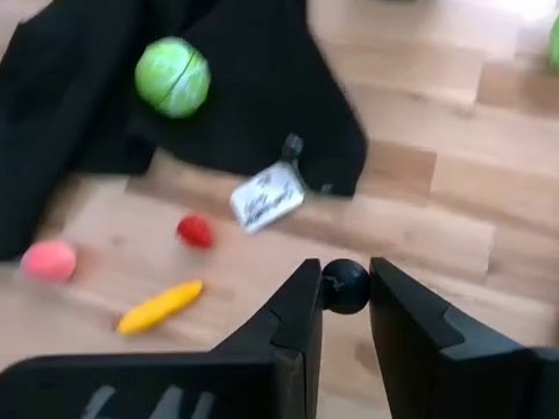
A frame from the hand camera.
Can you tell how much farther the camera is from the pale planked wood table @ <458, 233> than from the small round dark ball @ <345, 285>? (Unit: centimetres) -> roughly 15.6cm
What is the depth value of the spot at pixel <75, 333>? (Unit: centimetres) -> roughly 29.8cm
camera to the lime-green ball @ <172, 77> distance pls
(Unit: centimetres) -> roughly 27.8cm
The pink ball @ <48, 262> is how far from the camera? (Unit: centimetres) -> roughly 29.2cm
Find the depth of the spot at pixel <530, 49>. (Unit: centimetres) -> roughly 27.0cm
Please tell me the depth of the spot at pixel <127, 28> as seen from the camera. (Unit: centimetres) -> roughly 31.0cm
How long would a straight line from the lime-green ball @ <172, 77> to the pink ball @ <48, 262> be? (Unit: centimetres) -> roughly 16.4cm
